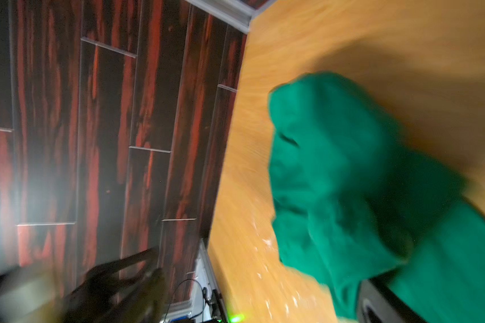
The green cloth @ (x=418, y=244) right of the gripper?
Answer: yes
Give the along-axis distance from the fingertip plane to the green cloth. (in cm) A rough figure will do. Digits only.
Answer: 5
